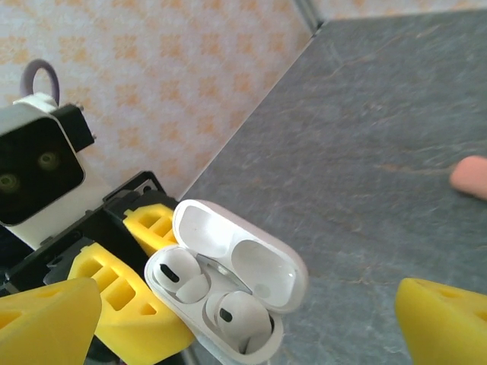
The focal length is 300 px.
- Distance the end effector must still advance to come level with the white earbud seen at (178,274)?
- 1.3cm.
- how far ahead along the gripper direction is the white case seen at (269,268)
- 1.1cm.
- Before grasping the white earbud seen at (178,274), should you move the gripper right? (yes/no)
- No.
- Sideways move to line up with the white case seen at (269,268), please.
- 0.8cm right.
